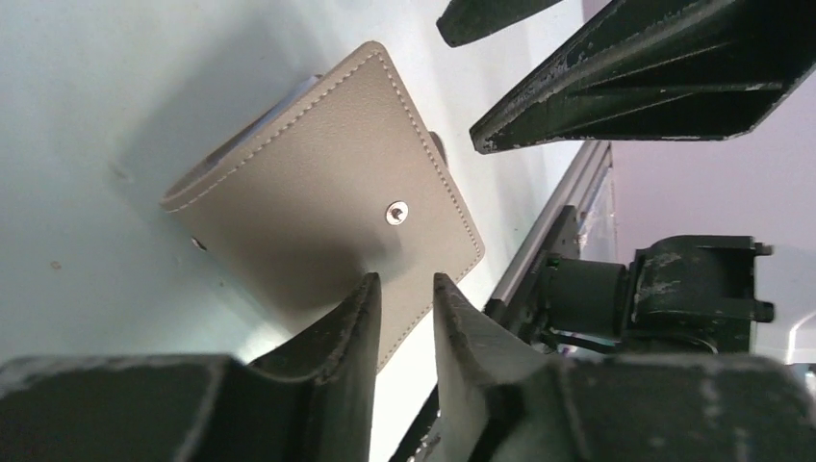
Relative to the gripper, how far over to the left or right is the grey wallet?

1.0 inches left

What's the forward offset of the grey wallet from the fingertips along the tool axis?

Approximately 0.3 inches

